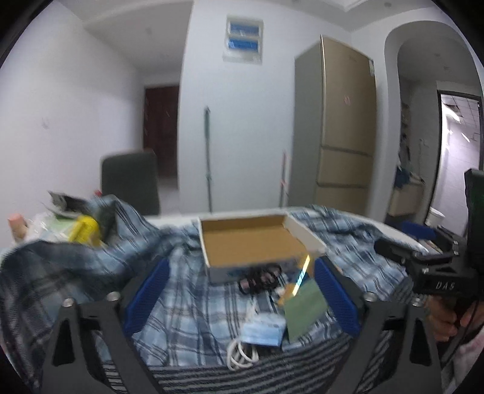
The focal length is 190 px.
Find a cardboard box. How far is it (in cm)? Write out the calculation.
Location: (236, 245)
Edge pixels: (202, 252), (316, 235)
Size in the image = √((316 − 202)² + (252 − 235)²) = 115 px
Real size ≈ 25.3 cm
Distance from the camera = focal length × real size ÷ size in the image = 190 × 25.3 ÷ 115 = 41.8 cm
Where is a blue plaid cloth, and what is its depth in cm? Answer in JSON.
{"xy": [192, 323], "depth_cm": 21.1}
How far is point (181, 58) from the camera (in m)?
2.43
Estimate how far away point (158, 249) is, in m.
0.33
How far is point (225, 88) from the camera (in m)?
1.28
